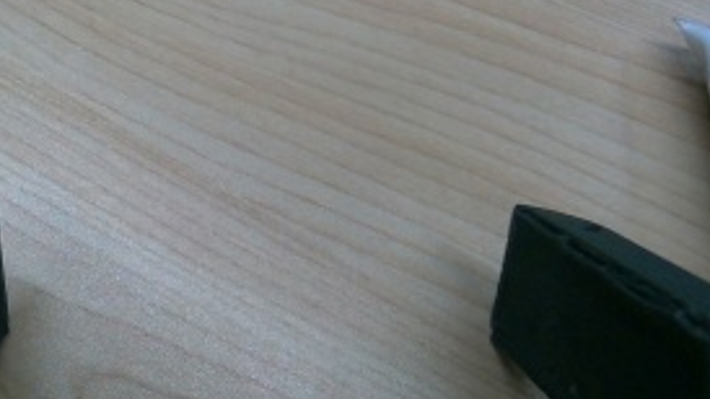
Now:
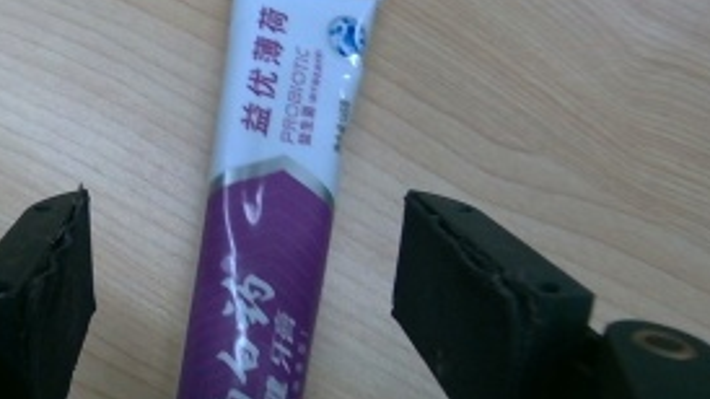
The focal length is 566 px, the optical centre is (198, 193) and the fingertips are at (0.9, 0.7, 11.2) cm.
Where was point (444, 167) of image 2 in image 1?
out of view
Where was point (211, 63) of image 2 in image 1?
[669, 153]
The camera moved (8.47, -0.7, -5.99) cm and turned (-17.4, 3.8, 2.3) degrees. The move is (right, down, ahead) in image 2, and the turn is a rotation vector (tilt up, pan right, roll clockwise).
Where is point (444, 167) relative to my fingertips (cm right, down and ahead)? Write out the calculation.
Same point in image 1: out of view, so can't triangulate
Depth by eye: about 17.2 cm
Right of the camera = (x - centre x) * depth / focal length = (444 - 198) * 17.2 / 566 = 7.5 cm
Down from the camera = (y - centre y) * depth / focal length = (167 - 193) * 17.2 / 566 = -0.8 cm
Offset = (right, down, depth) - fingertips = (7.5, -0.8, 17.2) - (0.9, 0.7, 11.2) = (6.6, -1.5, 6.0) cm
Between the fingers? no
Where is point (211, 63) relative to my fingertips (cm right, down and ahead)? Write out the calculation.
Same point in image 1: (669, 153)
Lens distortion: small
With the camera's turn undone = (669, 153) rotated by (17.4, -3.8, -2.3) degrees = (635, -41)
Shift in x = 635 - 211 = 424 px
Pixels from centre = 635 - 198 = 437 px
Depth = (focal length * move right - pixels from centre * move ahead) / shift = (566 * 8.47 - 437 * (-5.99)) / 424 = (4794.02 - (-2617.63)) / 424 = 7411.65 / 424 = 17.5 cm
Right of the camera = (x - centre x) * depth / focal length = (211 - 198) * 17.5 / 566 = 0.4 cm
Down from the camera = (y - centre y) * depth / focal length = (63 - 193) * 17.5 / 566 = -4.0 cm
Offset = (right, down, depth) - fingertips = (0.4, -4.0, 17.5) - (0.9, 0.7, 11.2) = (-0.5, -4.7, 6.3) cm
Between the fingers? no
